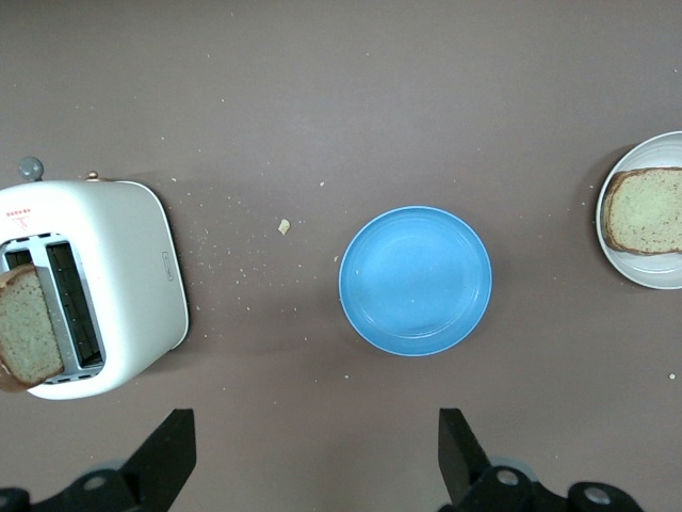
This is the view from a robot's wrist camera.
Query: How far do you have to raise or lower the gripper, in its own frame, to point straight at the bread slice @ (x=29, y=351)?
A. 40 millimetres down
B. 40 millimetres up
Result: A. 40 millimetres down
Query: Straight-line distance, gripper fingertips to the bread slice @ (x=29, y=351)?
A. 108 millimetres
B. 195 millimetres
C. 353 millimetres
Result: C. 353 millimetres
